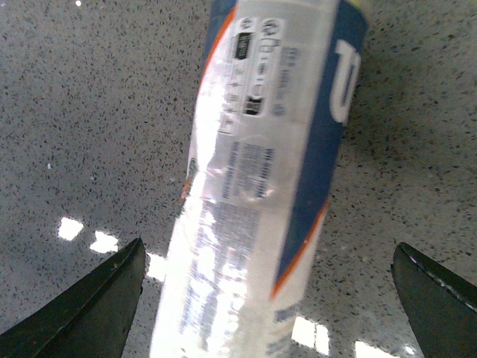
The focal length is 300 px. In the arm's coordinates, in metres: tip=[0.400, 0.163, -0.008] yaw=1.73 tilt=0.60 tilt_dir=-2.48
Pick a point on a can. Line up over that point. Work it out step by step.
Can: at (261, 171)
Going straight down, the gripper lands at: (265, 245)
Offset right in the picture ≈ -0.001 m
Offset up in the picture ≈ 0.026 m
Picture right, in the arm's axes = (cos(yaw), sin(yaw)) = (cos(1.73), sin(1.73)) = (-0.159, 0.987)
Picture up, in the arm's axes = (-sin(yaw), cos(yaw)) = (-0.987, -0.159)
Move = offset right × picture right + offset up × picture up = -0.001 × (-0.159, 0.987) + 0.026 × (-0.987, -0.159) = (-0.026, -0.005) m
New position = tip + move = (0.400, 0.163) + (-0.026, -0.005) = (0.374, 0.158) m
Distance to move = √((-0.026)² + (-0.005)²) = 0.026 m
Already lined up (within 0.02 m)? 0.026 ≥ 0.02, so no
